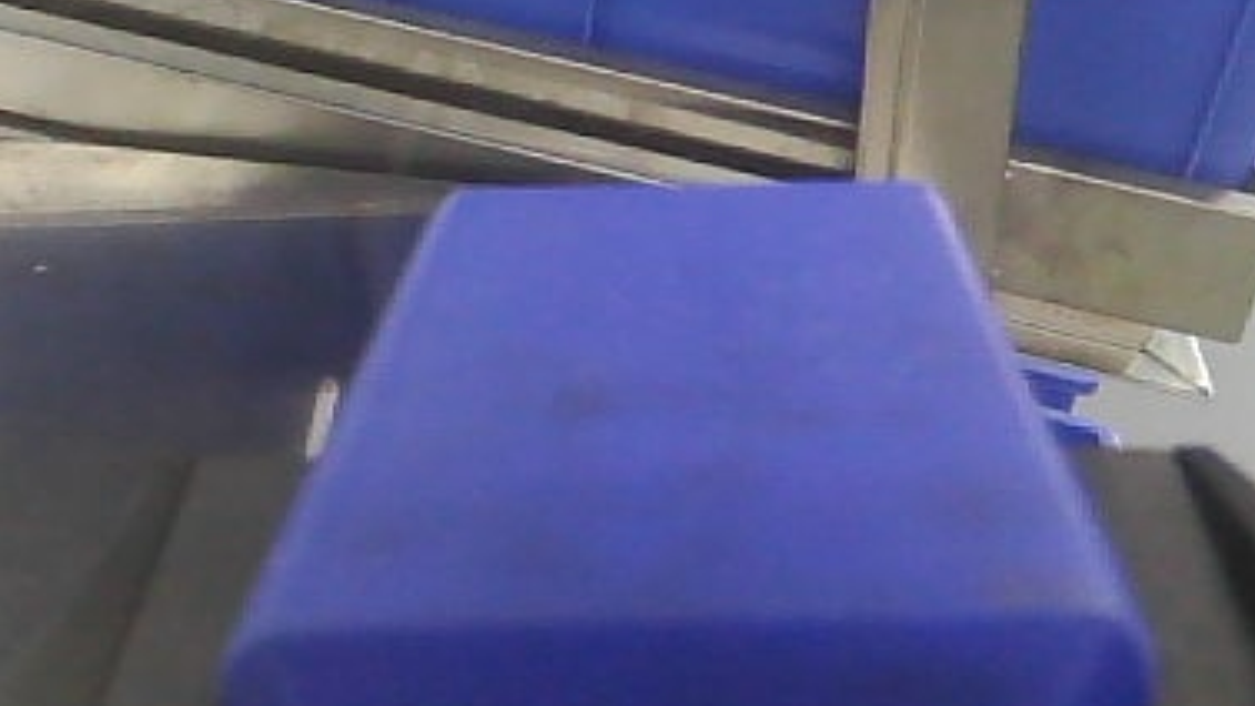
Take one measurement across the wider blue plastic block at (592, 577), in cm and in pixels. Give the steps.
Real size ≈ 4.0 cm
Edges: (264, 577), (1120, 577)
Apparent size = 1120 - 264 = 856 px
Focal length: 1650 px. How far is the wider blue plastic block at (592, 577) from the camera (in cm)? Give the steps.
Distance from the camera = focal length × real size / apparent size = 1650 × 4.0 / 856 = 7.7 cm
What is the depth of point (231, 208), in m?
0.696
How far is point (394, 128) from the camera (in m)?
0.740
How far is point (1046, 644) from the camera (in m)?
0.072
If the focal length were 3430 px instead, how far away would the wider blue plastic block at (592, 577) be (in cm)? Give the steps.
Distance from the camera = focal length × real size / apparent size = 3430 × 4.0 / 856 = 16.0 cm
